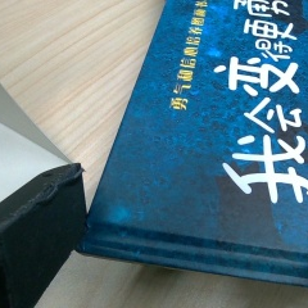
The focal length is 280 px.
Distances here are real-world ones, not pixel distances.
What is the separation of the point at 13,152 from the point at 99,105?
5.4cm

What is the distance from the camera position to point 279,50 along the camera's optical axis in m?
0.14

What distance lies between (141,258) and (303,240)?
4.9 centimetres

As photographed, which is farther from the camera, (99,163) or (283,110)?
(99,163)

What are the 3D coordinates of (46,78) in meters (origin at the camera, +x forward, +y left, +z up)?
(0.195, 0.069, 0.049)

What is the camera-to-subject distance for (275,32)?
148mm

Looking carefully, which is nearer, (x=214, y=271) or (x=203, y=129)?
(x=214, y=271)

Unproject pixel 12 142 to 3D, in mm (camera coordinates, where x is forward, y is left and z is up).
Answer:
(166, 77, 6)

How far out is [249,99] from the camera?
11.2 cm

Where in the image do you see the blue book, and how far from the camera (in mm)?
(232, 129), 102 mm

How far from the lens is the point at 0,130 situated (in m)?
0.17

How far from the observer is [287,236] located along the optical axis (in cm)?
7.9

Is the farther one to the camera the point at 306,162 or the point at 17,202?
the point at 306,162

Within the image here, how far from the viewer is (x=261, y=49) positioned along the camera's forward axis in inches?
5.39

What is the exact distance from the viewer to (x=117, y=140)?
105 mm

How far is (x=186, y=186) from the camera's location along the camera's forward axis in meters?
0.09

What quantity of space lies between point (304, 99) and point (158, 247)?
0.09 m
